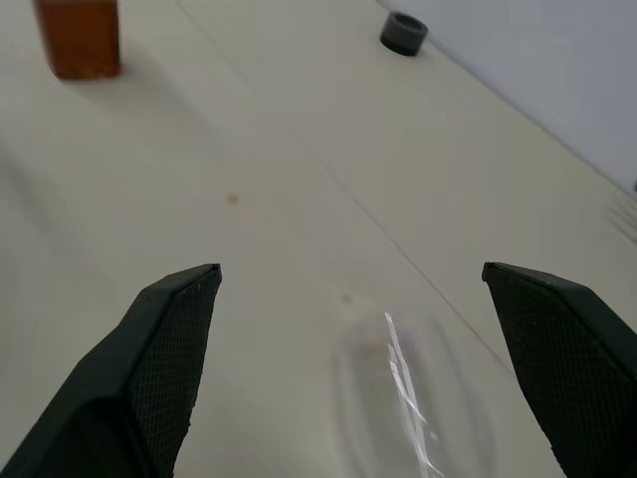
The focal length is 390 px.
If I'm looking through this camera, how far away is pixel (596, 347)? Use a full sentence. Answer: Seen from the camera, pixel (596, 347) lies at a depth of 6.3cm.
Give me the range from the camera to pixel (601, 306). Use a full sentence. Answer: In camera coordinates, pixel (601, 306) has a depth of 7.1cm.
Does pixel (404, 253) lie beyond 20cm of the camera? Answer: yes
How far from the camera would you say pixel (332, 246) is? Use a full sentence. Answer: The estimated depth of pixel (332, 246) from the camera is 29.5cm.
Which has more distance from the camera: pixel (543, 341) or pixel (47, 28)? Use a full sentence. Answer: In this photo, of pixel (47, 28) and pixel (543, 341), the more distant one is pixel (47, 28).
What distance is pixel (516, 314) from the camera at? Use a full sentence. Answer: In camera coordinates, pixel (516, 314) has a depth of 8.7cm.
